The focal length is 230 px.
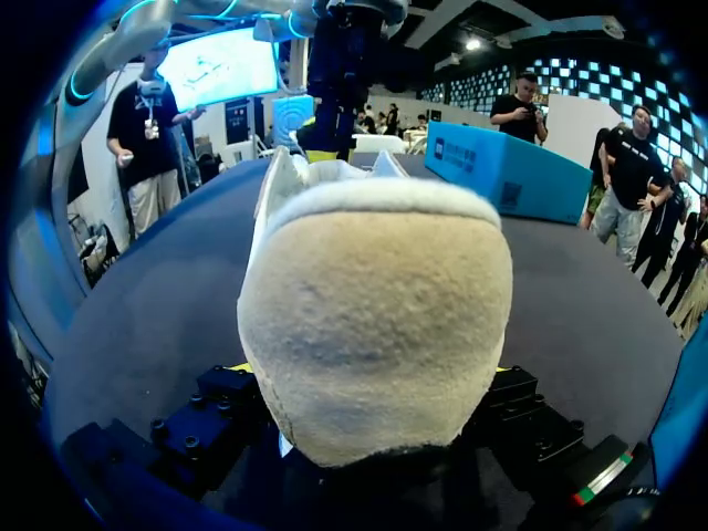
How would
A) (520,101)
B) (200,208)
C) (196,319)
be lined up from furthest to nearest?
(520,101) → (200,208) → (196,319)

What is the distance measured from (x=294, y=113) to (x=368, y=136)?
1781mm

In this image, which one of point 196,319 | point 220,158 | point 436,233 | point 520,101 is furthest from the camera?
point 220,158

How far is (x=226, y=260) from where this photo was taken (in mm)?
217

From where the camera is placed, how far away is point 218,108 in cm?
288.6

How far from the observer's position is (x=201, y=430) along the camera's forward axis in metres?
0.040

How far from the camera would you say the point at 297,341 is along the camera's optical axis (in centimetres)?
4.7

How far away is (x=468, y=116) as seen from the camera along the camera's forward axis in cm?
426.2

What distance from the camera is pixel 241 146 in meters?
3.611

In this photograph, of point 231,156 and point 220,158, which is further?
point 231,156

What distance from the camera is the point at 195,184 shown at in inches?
78.74

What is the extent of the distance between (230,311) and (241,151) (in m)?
4.876

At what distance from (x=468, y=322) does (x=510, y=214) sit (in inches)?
15.69

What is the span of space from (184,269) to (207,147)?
377.4 cm

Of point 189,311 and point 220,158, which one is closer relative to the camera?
point 189,311

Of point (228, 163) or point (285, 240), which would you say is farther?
point (228, 163)

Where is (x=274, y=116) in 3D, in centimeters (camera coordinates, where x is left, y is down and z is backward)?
(127.4, -210.6, -245.7)

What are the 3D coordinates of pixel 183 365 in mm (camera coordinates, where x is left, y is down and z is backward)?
(132, 66, -116)

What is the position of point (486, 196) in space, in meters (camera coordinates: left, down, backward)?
(-0.202, -0.131, -0.351)

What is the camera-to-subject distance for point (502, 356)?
13.8 centimetres

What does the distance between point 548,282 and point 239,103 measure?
17.638 ft

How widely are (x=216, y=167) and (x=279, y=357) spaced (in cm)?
408.4

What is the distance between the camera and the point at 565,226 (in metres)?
0.362
